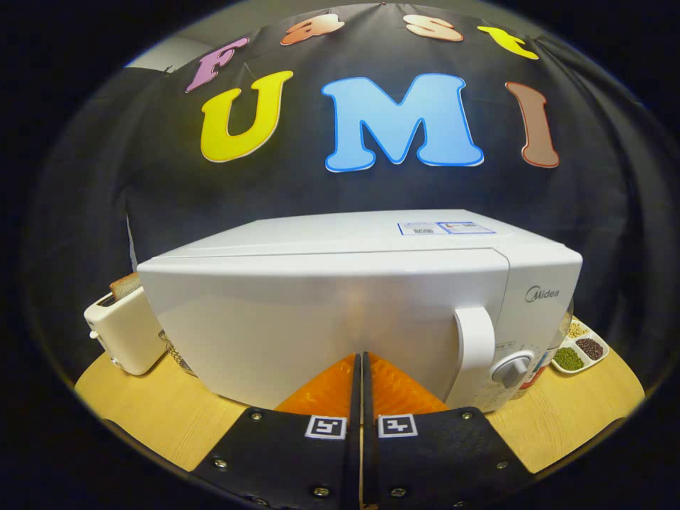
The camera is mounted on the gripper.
Operator: Estimate, in the real 3D scene, the distance from point (297, 319) to the white microwave at pixel (344, 312). [centimetres]
Robot: 3.2
Operator: Where in the image can you see the round dial?
Robot: (514, 368)
